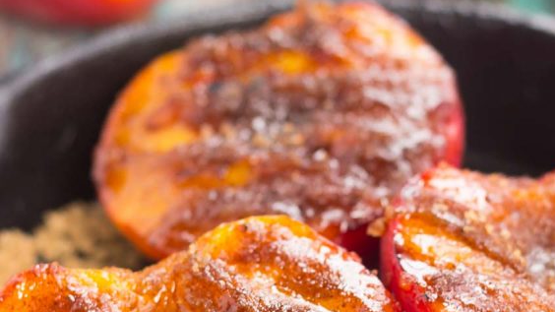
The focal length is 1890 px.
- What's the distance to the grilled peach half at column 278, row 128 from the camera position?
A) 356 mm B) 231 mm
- A
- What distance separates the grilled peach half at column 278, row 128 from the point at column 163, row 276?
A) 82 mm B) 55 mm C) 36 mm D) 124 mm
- B
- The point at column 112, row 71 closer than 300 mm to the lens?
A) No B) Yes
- A
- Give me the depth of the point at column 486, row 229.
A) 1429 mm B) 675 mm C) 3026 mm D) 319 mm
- D
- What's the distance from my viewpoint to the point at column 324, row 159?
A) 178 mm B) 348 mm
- B
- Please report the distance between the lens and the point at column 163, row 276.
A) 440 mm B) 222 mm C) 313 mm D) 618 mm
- C
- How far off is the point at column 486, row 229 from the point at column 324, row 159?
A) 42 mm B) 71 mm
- A
